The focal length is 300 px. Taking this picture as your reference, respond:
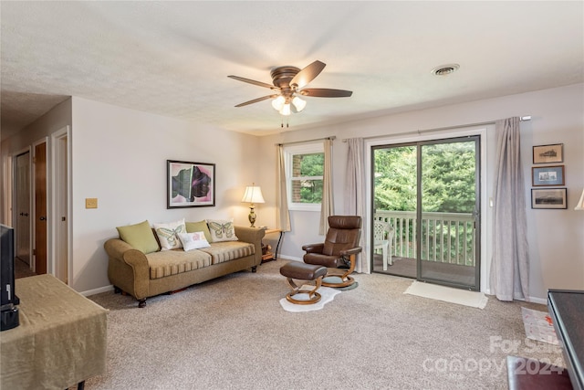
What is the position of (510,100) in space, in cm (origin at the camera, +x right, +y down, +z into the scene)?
(257, -111, 350)

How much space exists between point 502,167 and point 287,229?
3400 mm

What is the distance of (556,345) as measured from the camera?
7.96 feet

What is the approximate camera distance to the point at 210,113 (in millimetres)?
4328

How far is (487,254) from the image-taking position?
371 cm

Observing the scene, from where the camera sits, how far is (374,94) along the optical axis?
3465 mm

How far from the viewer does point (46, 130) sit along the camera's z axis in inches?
167

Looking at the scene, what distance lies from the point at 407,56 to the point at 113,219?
153 inches

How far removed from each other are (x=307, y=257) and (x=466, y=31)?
9.57 feet

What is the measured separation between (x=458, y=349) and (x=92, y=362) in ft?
8.75

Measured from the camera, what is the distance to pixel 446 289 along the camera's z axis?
3918 mm

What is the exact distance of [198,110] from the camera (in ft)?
13.5

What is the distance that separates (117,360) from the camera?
2258mm

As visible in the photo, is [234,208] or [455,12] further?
[234,208]

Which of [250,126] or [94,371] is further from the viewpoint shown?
[250,126]

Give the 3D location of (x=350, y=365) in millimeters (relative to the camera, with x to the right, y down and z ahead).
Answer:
(433, 1257, 2193)

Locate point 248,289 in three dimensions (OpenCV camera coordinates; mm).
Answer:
(-567, 1230, 3896)

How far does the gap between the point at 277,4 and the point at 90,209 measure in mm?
3351

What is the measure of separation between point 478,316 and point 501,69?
2.42 metres

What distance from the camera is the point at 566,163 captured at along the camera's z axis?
3.22m

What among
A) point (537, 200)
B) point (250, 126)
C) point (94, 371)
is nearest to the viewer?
point (94, 371)

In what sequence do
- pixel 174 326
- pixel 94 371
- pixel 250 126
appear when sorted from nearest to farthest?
pixel 94 371 → pixel 174 326 → pixel 250 126

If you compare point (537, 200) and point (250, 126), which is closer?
point (537, 200)
